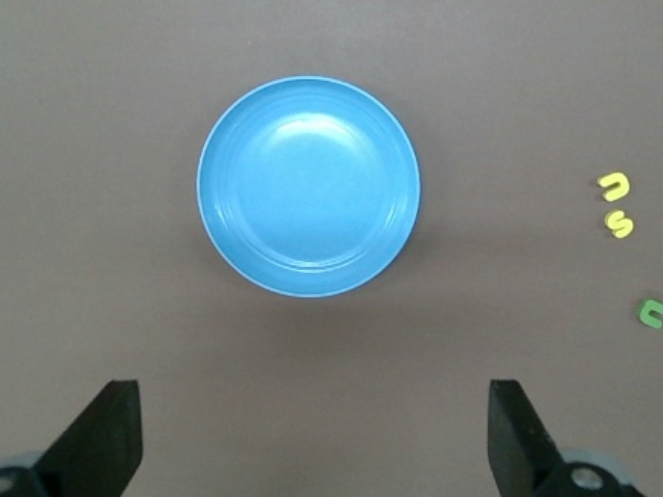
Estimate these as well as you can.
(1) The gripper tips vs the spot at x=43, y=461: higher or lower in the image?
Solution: higher
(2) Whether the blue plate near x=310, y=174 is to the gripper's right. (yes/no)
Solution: no
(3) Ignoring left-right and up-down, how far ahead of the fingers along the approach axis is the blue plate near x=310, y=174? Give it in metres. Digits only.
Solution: 0.381
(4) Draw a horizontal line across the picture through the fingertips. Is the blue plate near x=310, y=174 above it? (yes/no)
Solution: yes
